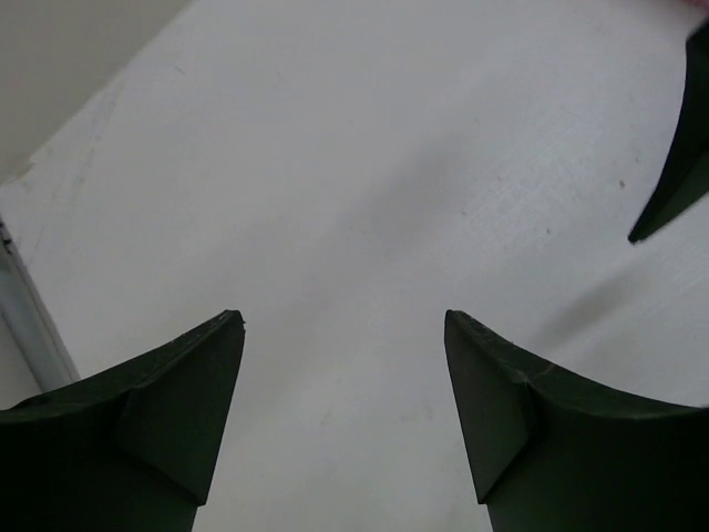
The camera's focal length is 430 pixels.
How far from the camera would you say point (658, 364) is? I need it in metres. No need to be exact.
About 0.33 metres.
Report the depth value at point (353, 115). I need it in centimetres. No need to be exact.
Close to 44 centimetres.
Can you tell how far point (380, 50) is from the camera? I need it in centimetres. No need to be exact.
Looks like 44 centimetres.
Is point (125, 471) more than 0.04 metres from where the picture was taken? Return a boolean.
True
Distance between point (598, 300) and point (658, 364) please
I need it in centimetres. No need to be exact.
roughly 6 centimetres
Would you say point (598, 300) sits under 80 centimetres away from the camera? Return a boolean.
True
